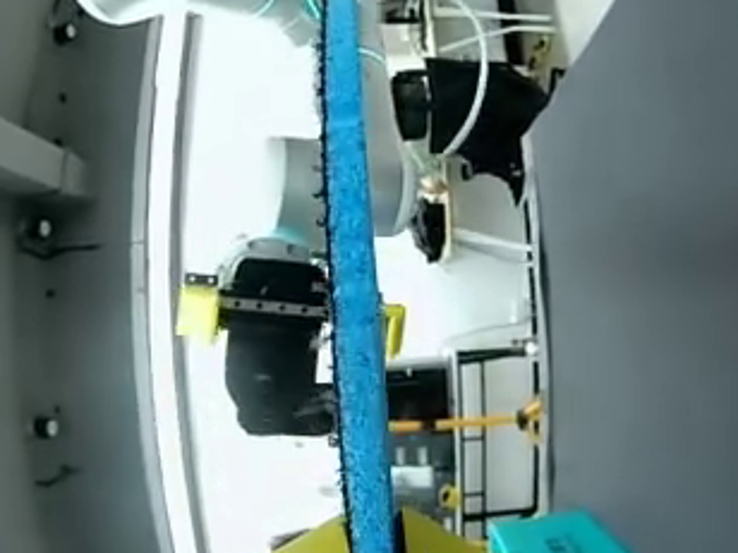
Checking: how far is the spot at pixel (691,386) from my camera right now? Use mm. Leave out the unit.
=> 413
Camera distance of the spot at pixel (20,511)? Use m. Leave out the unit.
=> 2.284
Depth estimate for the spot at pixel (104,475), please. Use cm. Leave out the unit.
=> 285.2
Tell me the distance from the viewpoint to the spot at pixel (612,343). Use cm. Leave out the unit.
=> 61.2
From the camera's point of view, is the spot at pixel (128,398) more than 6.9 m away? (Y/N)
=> N
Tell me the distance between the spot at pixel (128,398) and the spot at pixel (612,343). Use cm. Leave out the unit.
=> 304.2
